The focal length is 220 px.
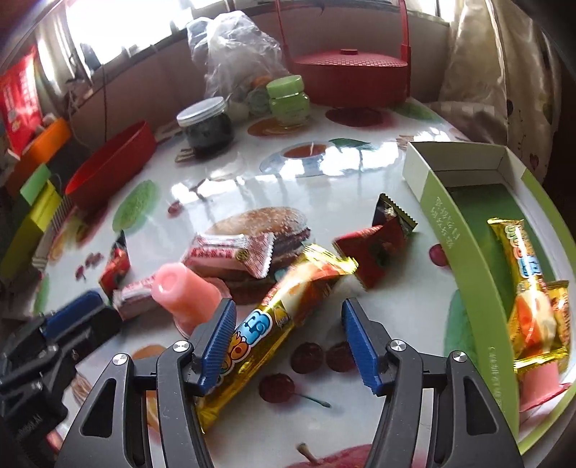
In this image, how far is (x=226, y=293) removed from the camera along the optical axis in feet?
0.467

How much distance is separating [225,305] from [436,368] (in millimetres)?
101

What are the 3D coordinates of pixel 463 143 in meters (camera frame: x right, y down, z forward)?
(0.167, -0.096, 0.143)

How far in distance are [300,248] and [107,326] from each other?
136 millimetres

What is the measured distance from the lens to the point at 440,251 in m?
0.132

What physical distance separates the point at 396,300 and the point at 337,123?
9.36 inches

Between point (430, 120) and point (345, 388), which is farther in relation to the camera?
point (430, 120)

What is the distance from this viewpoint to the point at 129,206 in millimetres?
241

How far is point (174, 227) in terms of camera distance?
0.639 ft

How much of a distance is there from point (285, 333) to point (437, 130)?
1.026ft

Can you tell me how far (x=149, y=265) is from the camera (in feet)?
0.570

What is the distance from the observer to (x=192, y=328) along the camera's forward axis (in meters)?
0.123

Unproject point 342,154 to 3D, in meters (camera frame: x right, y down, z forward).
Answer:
(0.057, -0.094, 0.212)

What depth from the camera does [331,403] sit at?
0.315 feet

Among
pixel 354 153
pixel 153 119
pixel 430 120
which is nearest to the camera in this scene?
pixel 354 153

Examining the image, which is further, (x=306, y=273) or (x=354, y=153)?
(x=354, y=153)

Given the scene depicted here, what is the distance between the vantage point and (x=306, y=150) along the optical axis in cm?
22.7

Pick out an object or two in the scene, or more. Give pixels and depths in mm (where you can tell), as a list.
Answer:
- green box (460, 245): 107 mm
- pink jelly cup (540, 381)
- red packet (370, 252): 123 mm
- long gold snack bar (288, 295): 111 mm
